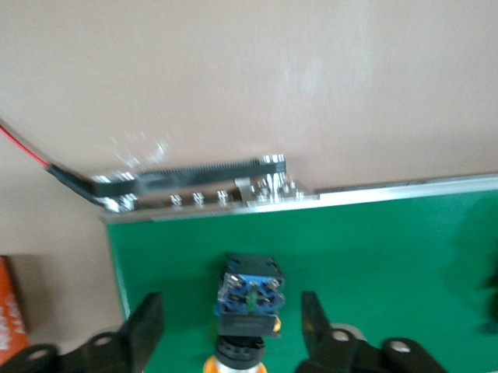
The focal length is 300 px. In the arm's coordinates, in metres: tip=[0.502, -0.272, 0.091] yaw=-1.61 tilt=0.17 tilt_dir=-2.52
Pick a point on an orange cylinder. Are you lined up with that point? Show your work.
Orange cylinder: pixel (18, 343)
Where the gripper would land: (232, 297)
Gap right in the image ~ -0.166 m
Gap up in the image ~ -0.070 m
Image right, in the arm's axes = (cos(yaw), sin(yaw)) = (cos(-1.61), sin(-1.61)) = (-0.039, -0.999)
Image up, in the arm's axes = (-sin(yaw), cos(yaw)) = (0.999, -0.039)
Move = gap right * image right + gap up * image up = -0.166 * (-0.039, -0.999) + (-0.070) * (0.999, -0.039) = (-0.063, 0.169) m
Target = tip + move = (0.502, -0.272) + (-0.063, 0.169) = (0.439, -0.103) m
Distance to move = sqrt((-0.063)**2 + 0.169**2) = 0.180 m
Lined up (within 0.02 m)? 0.180 >= 0.02, so no
